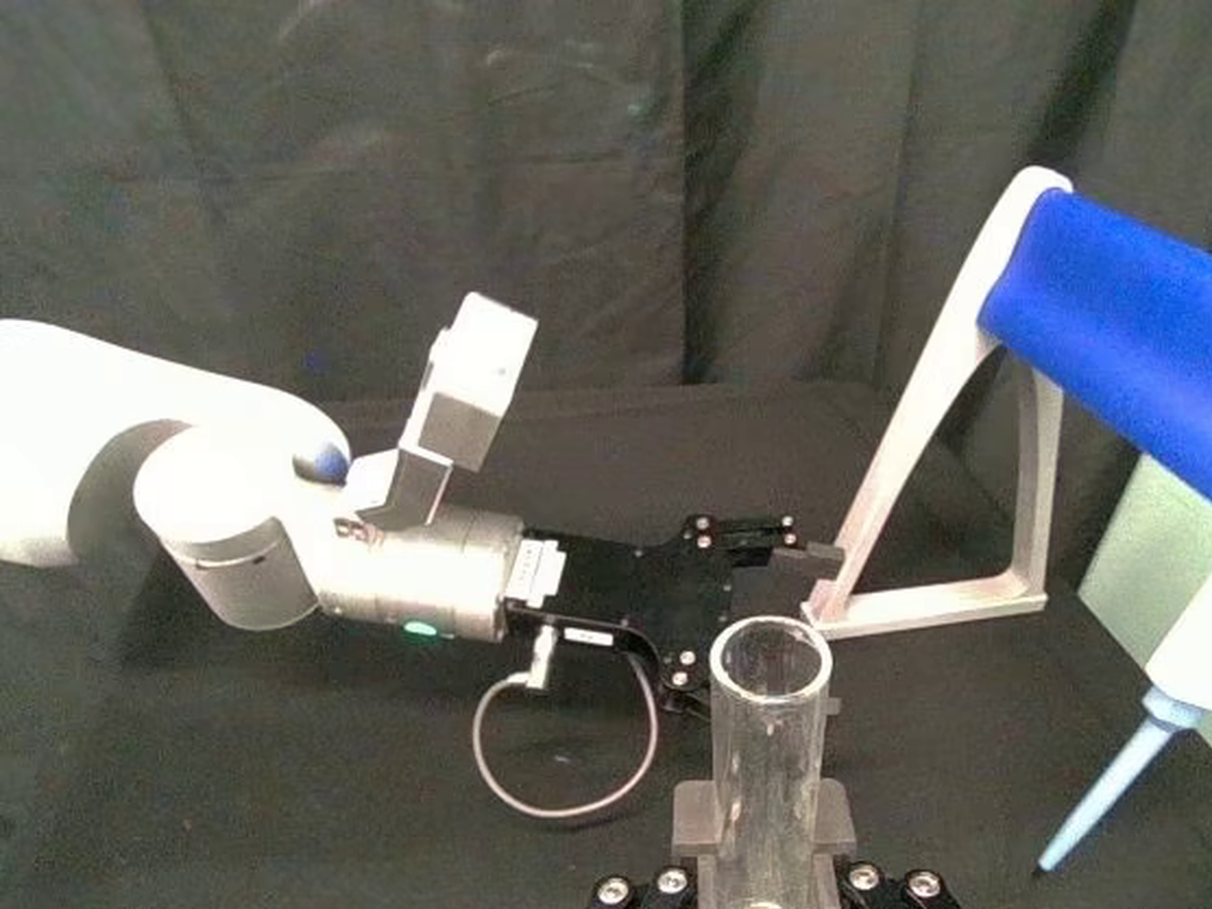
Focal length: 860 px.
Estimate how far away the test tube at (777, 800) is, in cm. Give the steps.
True size ≈ 1.6 cm
Edge pixels: (718, 800), (816, 800)
Size in the image = 816 - 718 = 98 px
Depth = focal length * true size / size in the image = 860 * 1.6 / 98 = 14.0 cm
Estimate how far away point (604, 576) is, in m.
0.379
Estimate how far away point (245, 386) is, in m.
0.392
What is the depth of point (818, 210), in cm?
75.0
